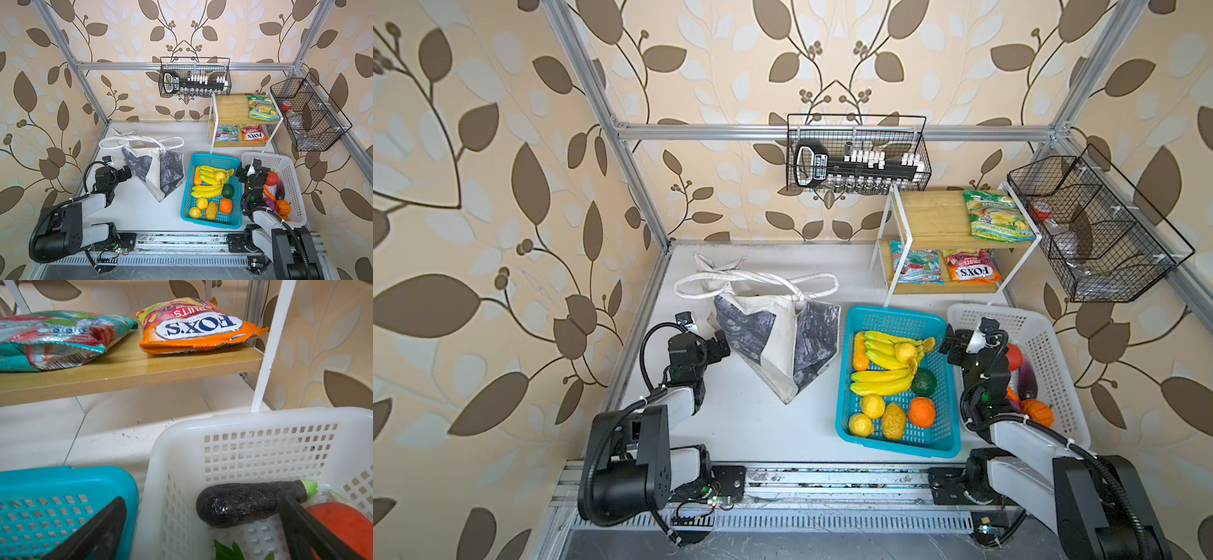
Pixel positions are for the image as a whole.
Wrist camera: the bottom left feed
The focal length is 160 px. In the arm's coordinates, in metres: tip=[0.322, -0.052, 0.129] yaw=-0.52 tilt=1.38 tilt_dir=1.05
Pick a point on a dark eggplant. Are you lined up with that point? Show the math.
Dark eggplant: at (247, 504)
Where the gripper would land if lowered straight down: (200, 557)
Gap right in the image ≈ 0.050 m
Gap up in the image ≈ 0.035 m
Image right, in the arm's axes = (cos(yaw), sin(yaw)) = (cos(-0.52), sin(-0.52)) = (0.868, -0.497)
Image up, in the arm's axes = (-sin(yaw), cos(yaw)) = (0.497, 0.868)
Move = gap right × image right + gap up × image up = 0.050 × (0.868, -0.497) + 0.035 × (0.497, 0.868) = (0.061, 0.006) m
New position = tip + move = (0.322, -0.052) + (0.061, 0.006) = (0.383, -0.046) m
Length of the move = √(0.061² + 0.006²) = 0.061 m
Lined up (within 0.02 m)? 0.061 ≥ 0.02, so no
